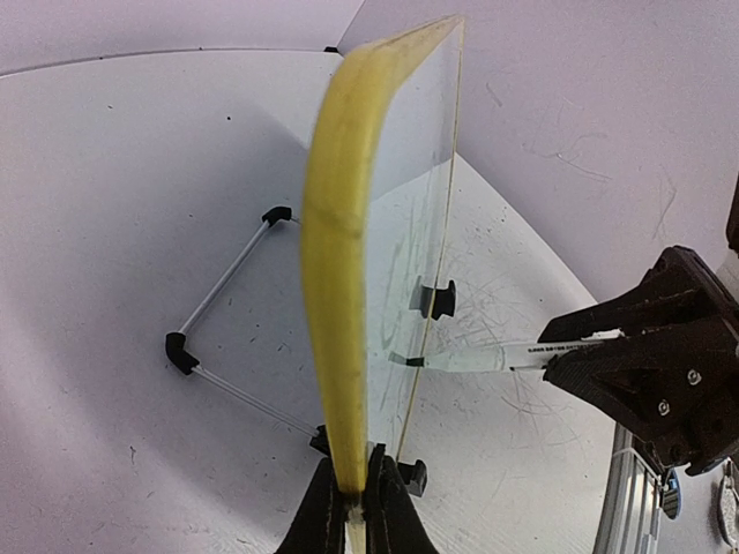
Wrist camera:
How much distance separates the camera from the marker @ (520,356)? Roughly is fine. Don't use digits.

thirteen centimetres

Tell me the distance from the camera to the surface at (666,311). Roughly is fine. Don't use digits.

thirteen centimetres

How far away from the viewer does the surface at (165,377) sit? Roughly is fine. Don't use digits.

nineteen centimetres

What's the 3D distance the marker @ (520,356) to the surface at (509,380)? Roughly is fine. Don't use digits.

twenty-three centimetres

